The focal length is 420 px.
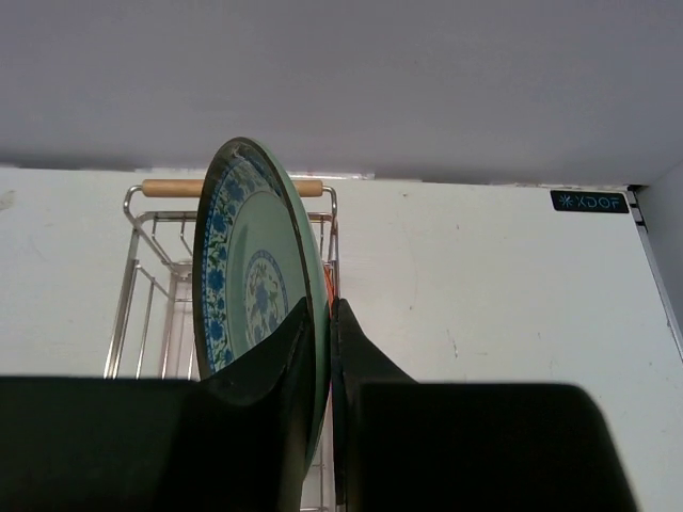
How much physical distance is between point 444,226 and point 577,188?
0.221m

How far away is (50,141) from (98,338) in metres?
0.257

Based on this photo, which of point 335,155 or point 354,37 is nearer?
point 354,37

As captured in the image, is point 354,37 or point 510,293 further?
point 510,293

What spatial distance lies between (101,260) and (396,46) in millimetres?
406

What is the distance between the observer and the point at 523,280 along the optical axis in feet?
1.716

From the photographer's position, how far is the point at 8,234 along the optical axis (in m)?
0.496

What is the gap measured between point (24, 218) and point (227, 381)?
571 millimetres

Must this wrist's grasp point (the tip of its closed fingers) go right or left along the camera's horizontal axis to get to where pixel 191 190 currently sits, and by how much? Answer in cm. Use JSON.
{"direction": "left", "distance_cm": 11.3}

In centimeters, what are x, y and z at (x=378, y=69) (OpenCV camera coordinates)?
(3.7, -19.7, 42.6)

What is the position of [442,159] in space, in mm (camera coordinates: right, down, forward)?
(133, -137, 554)

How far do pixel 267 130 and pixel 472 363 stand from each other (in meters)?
0.363

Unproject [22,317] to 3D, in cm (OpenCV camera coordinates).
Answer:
(-35.4, 6.1, 45.8)

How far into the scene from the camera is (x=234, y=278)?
0.729 feet

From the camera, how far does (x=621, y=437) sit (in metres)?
0.453

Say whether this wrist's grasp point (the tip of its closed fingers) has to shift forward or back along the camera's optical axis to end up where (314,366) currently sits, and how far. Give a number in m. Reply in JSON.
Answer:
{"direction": "back", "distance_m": 0.034}

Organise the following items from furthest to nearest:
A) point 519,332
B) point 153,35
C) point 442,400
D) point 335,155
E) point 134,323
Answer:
point 335,155 → point 519,332 → point 134,323 → point 153,35 → point 442,400

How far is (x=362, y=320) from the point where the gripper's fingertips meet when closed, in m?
0.342

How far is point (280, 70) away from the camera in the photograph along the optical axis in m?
0.424

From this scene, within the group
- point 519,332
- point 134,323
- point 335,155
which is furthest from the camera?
point 335,155

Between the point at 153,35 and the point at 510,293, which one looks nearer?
the point at 153,35

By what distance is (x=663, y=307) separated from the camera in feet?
1.715

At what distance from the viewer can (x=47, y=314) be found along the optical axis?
461 millimetres

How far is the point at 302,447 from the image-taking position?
0.095 meters

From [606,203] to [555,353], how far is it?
24.6 centimetres

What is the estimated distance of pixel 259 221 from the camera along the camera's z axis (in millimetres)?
190

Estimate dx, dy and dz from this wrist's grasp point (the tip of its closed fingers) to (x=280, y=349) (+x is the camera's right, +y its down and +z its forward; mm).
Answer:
(-8, 3, -54)
